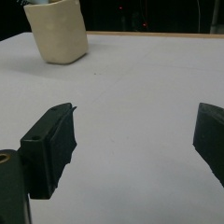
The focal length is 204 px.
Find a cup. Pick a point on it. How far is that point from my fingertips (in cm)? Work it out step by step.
Where the fingertips would meet: at (134, 123), depth ≈ 11.2 cm
Cup: at (58, 29), depth ≈ 34.6 cm
Forward = object depth − fingertip depth = 34.6 − 11.2 = 23.4 cm
Right of the fingertips ≈ -11.1 cm
Down from the fingertips ≈ -14.8 cm
Distance = √(forward² + right² + down²) = √(23.4² + (-11.1)² + (-14.8)²) = 29.8 cm
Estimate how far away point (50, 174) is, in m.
0.07
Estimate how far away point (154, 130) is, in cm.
21.0
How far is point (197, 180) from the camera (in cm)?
15.7
